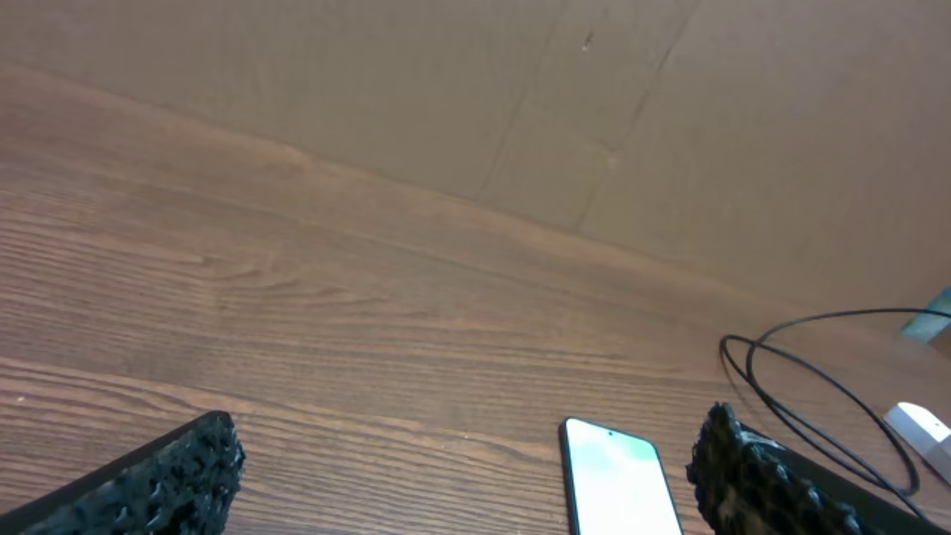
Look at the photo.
The forward offset of the phone from the gripper's fingertips along the tool axis is six inches.
For pointing at the phone, the required shift in the wrist image is down.
The lateral shift required before the jaws line up with the phone is four inches to the right.
